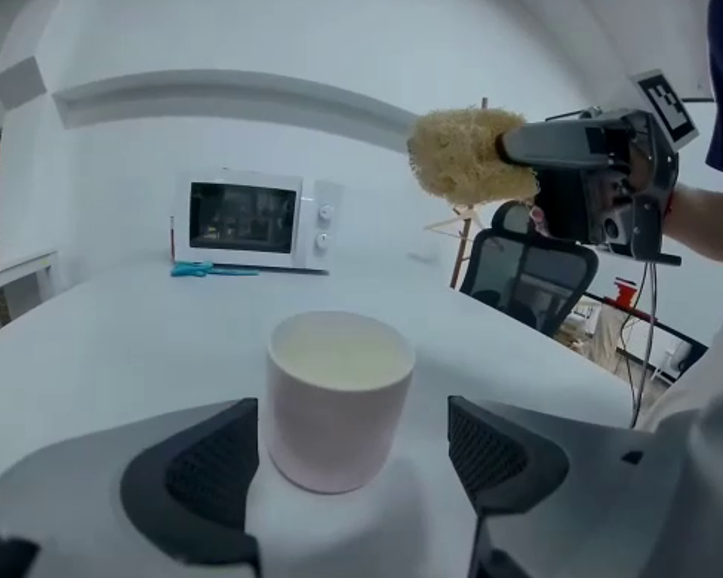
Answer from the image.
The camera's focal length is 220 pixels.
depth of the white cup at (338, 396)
83 mm or so.

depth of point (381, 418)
94 mm or so.

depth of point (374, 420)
92 mm or so.

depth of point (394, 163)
1047 mm or so.

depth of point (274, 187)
504 mm or so.

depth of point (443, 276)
1369 mm or so.

